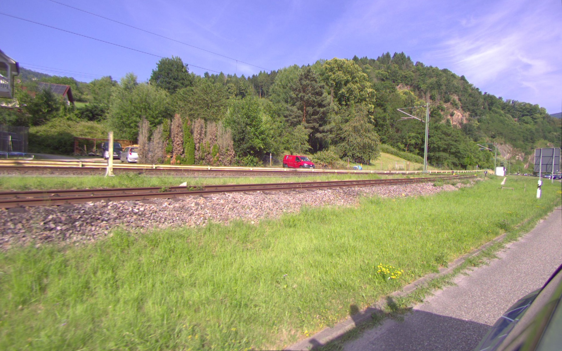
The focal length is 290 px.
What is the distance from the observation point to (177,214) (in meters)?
5.80

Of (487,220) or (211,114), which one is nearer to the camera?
(487,220)

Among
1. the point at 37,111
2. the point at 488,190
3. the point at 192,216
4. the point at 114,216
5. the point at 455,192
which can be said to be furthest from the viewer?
the point at 37,111

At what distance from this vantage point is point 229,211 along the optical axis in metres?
6.44

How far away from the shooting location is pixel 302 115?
57217mm

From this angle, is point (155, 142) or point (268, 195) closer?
point (268, 195)

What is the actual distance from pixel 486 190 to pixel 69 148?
42.3 meters

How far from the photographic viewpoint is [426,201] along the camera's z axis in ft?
38.5

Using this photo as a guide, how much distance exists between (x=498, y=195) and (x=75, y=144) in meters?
40.8

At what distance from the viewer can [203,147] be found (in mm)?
24969

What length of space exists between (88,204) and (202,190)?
3.82m

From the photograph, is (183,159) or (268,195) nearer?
(268,195)

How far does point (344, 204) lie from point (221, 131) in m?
19.6

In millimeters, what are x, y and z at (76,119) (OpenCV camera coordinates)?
(-27820, -7076, 40355)

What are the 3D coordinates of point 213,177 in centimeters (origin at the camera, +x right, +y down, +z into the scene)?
(-298, 25, 1349)

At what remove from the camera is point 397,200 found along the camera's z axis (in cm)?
1036

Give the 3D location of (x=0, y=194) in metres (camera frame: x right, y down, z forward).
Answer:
(-5.75, 0.44, 6.04)

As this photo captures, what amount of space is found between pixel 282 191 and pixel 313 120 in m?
49.1

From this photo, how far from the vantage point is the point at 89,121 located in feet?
137

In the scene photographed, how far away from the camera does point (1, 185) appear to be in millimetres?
7433

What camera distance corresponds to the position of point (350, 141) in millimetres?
60336

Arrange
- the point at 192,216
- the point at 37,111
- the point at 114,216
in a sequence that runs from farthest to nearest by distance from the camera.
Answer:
the point at 37,111 → the point at 192,216 → the point at 114,216

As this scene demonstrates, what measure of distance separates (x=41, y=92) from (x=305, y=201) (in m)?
43.8
